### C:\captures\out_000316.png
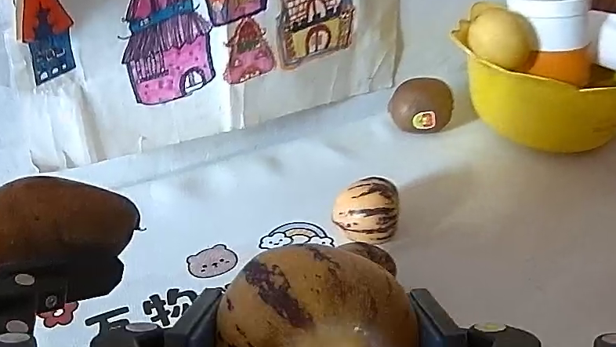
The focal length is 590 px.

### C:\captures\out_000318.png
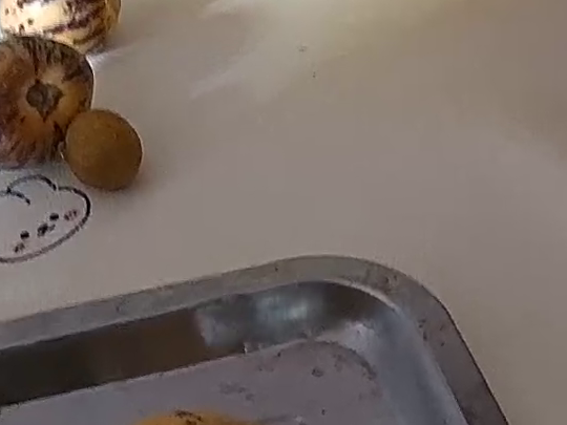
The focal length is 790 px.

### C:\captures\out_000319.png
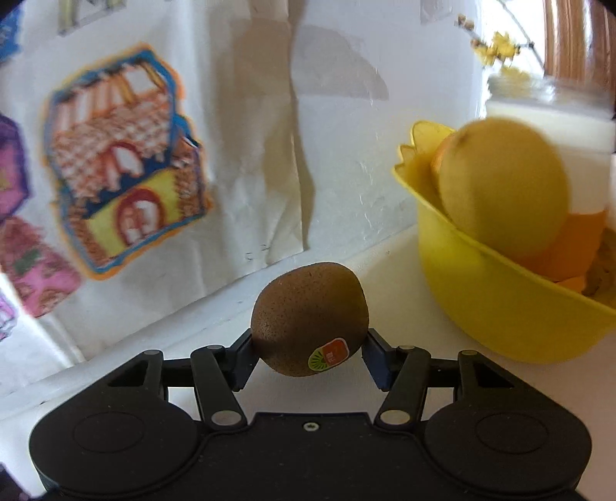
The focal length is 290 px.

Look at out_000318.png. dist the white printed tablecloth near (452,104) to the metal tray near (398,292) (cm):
11.1
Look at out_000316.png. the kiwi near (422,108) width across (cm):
6.7
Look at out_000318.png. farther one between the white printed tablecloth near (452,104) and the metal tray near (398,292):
white printed tablecloth
